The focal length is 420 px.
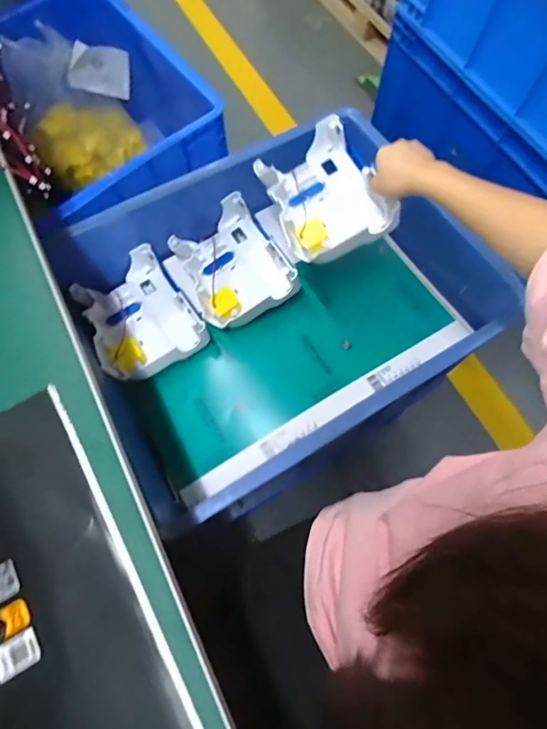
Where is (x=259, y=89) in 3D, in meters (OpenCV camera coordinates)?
(-0.047, -0.934, 1.441)

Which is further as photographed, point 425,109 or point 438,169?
point 425,109

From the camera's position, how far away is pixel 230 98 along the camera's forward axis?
4.915 ft

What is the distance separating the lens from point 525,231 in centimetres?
38.7

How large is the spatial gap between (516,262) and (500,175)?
1.452 ft

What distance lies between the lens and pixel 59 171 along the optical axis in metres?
0.78

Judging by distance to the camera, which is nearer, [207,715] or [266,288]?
[207,715]

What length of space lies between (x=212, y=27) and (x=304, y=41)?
0.37m

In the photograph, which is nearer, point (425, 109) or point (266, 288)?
point (266, 288)

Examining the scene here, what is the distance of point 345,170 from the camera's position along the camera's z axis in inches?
24.04

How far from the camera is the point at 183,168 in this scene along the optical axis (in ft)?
2.17

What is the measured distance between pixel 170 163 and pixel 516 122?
53.5 centimetres

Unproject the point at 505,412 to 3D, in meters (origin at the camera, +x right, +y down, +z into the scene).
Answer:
(0.644, 0.133, 1.179)

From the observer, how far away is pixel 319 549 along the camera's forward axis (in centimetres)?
43.2

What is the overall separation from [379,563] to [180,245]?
0.52 meters

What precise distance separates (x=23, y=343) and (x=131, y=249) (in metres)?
0.20

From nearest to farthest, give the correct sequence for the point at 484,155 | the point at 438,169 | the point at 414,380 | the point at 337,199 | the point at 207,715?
1. the point at 207,715
2. the point at 438,169
3. the point at 414,380
4. the point at 337,199
5. the point at 484,155

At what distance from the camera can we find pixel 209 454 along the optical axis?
0.58 m

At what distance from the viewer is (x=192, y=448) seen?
581 millimetres

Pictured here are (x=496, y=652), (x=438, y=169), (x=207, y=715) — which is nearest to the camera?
(x=496, y=652)

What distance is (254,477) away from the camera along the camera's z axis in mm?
451

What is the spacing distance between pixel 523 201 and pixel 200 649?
0.45 metres

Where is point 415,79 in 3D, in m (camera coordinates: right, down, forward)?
(0.264, -0.528, 0.786)
